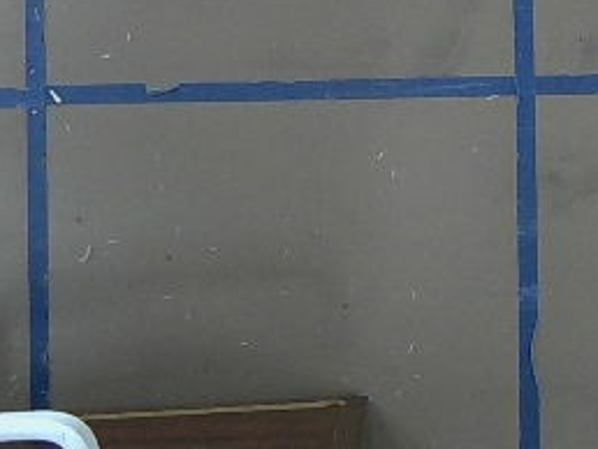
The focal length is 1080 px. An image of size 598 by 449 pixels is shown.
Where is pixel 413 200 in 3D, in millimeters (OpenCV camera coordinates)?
(57, -12, 537)

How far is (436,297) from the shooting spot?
53.9 centimetres

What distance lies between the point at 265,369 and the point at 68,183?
0.444 ft

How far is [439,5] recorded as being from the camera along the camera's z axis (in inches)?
20.87

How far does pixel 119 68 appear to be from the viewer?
549 mm

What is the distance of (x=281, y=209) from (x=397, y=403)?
0.372 feet

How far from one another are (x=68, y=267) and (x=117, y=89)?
92 mm

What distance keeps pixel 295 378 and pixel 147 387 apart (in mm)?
74

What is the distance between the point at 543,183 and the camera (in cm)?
53.0

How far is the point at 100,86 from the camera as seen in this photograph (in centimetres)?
55.1

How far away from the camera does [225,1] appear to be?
541 mm

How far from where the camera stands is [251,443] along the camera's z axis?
19.19 inches

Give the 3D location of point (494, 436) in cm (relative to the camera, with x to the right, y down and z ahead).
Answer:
(9.8, 10.6, 54.0)

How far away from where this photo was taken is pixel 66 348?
560 mm

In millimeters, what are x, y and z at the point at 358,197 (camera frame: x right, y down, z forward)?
(30, -13, 540)

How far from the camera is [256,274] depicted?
1.797ft

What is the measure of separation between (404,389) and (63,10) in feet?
0.838

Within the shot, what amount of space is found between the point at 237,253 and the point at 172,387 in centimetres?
7.5
